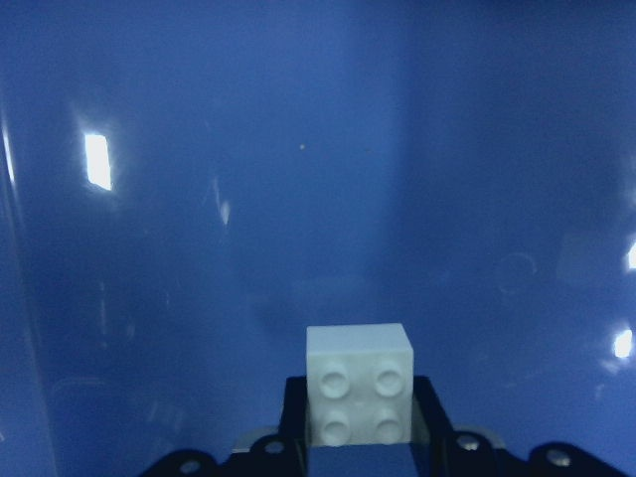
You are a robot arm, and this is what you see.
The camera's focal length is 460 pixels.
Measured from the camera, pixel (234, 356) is 0.172m away.
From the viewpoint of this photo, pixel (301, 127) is 0.155m away.
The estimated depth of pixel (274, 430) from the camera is 0.123m.
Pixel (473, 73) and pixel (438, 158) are 0.031m apart.
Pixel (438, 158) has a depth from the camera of 0.164m.
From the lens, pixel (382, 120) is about 0.158m away.
